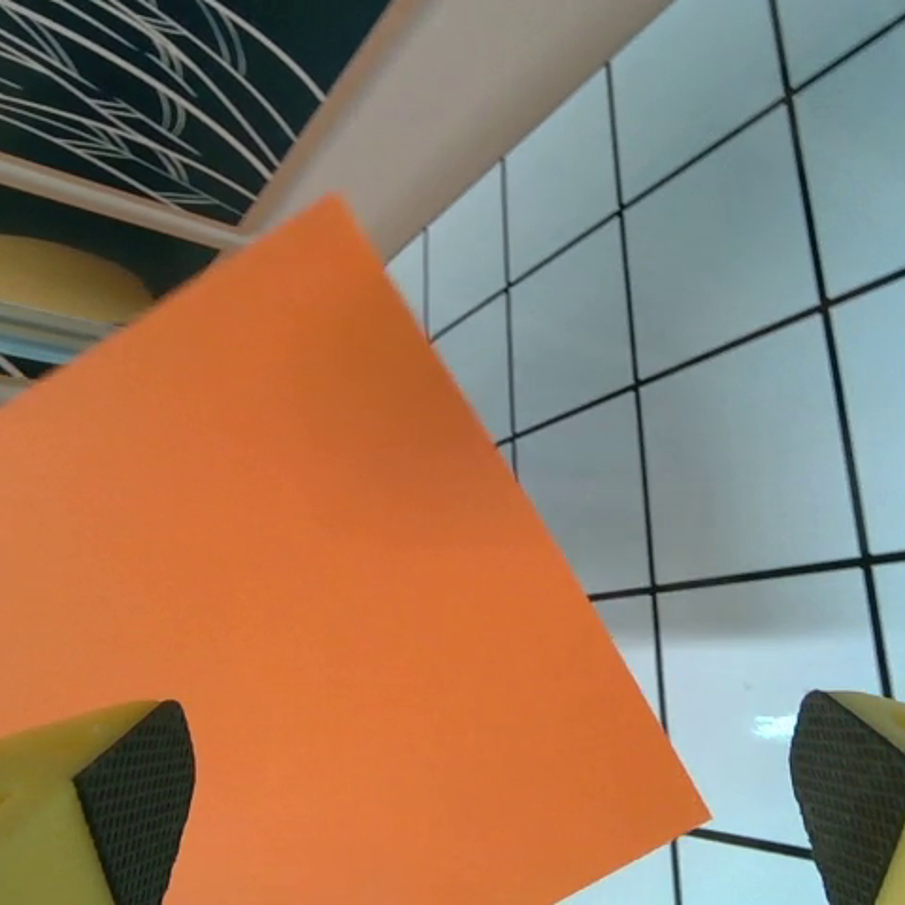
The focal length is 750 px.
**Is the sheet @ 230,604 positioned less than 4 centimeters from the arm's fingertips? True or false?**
false

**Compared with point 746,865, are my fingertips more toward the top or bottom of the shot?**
top

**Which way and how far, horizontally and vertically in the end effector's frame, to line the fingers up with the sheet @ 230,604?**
left by 5.7 centimeters, then down by 3.1 centimeters

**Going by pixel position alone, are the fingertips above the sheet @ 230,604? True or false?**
false

